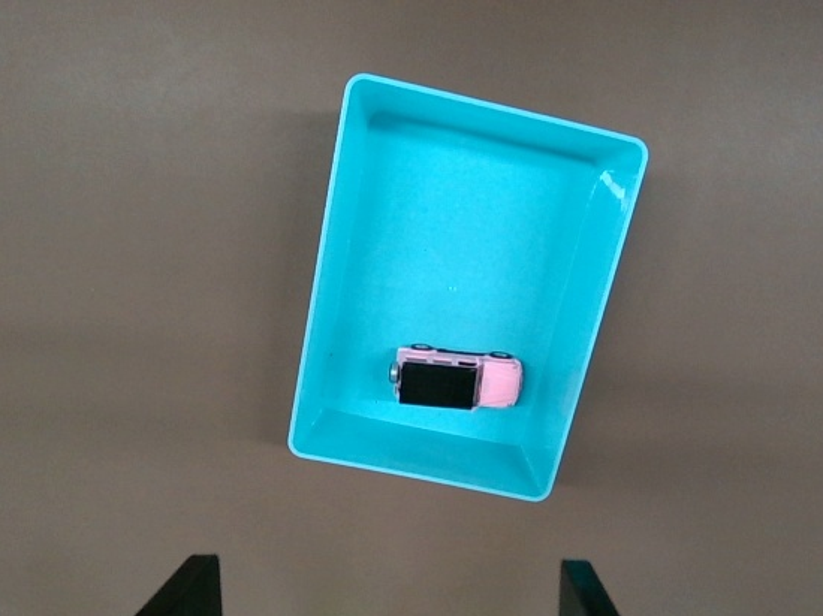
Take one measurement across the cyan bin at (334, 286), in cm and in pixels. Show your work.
Real size ~ 31.7 cm
Opposite edges: (425, 479), (500, 107)
Size in pixels = sqrt((500 - 425)**2 + (479 - 107)**2) = 379 px
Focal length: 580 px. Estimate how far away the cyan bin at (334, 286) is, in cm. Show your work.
Depth = focal length * real size / size in pixels = 580 * 31.7 / 379 = 48.5 cm
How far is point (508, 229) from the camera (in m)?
0.558
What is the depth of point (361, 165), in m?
0.534
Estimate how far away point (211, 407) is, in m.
0.605
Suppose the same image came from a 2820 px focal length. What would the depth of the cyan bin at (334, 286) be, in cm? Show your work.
Depth = focal length * real size / size in pixels = 2820 * 31.7 / 379 = 235.9 cm
